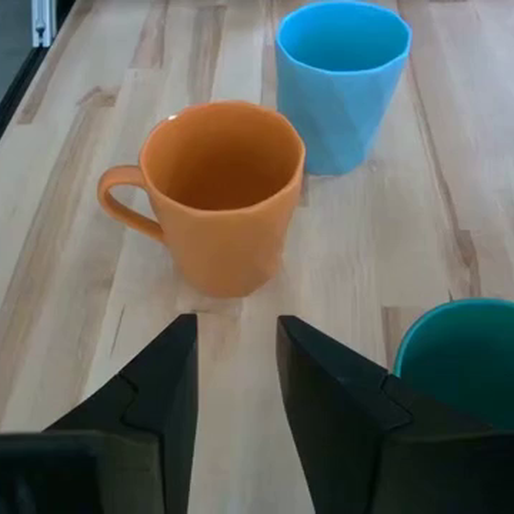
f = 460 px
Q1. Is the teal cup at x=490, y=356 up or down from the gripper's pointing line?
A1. You'd move down.

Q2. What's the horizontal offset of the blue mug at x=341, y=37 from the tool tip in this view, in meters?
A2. Close to 0.088 meters right.

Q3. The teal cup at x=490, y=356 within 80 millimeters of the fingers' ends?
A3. nope

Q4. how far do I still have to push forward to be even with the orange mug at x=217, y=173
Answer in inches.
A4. The orange mug at x=217, y=173: 7.8 inches.

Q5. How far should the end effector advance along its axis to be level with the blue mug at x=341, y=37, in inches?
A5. 10.7 inches.

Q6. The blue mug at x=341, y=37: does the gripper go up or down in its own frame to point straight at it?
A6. Shift up.

